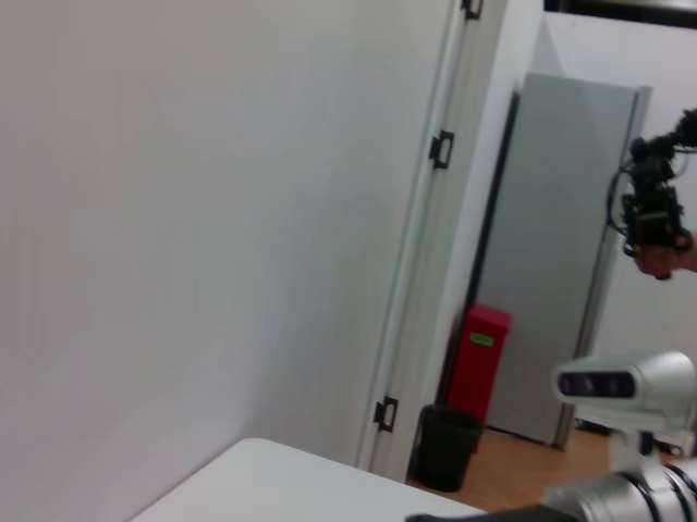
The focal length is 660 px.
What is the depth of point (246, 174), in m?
0.61
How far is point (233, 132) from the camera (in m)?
0.57
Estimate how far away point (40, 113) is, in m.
0.36
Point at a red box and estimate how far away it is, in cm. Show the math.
Pixel: (487, 325)
Endpoints: (456, 356), (497, 368)
Size in the image = √((497 - 456)² + (368 - 356)²) = 43 px
Actual size ≈ 16.2 cm
Distance from the camera = focal length · actual size / size in the image = 660 · 16.2 / 43 = 248.7 cm
